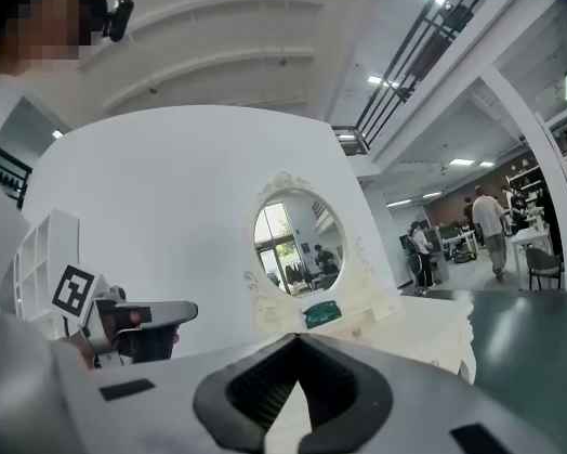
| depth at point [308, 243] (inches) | 32 |
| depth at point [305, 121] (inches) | 41 |
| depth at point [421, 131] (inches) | 64 |
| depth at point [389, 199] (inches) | 154 |
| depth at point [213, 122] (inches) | 38 |
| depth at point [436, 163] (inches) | 113 |
